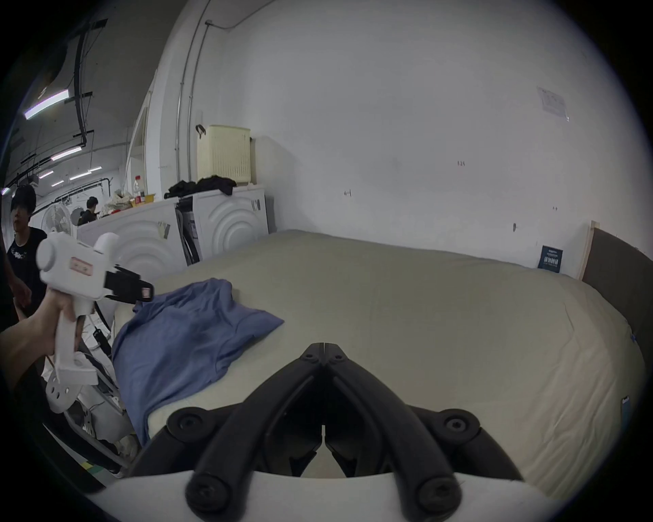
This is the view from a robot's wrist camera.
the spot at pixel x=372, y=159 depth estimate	96.1 centimeters
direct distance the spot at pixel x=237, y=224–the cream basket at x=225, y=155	53.8 centimeters
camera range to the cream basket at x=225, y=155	111.6 centimeters
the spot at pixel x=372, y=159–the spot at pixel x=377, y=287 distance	76.5 centimeters
